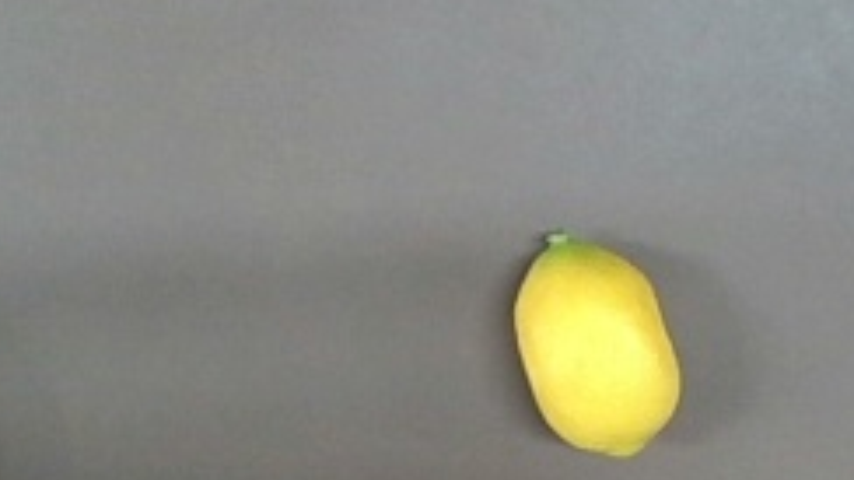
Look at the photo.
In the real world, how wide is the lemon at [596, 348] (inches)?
2.3 in
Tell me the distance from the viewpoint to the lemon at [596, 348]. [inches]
20.6 in
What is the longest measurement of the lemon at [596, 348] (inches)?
3.7 in
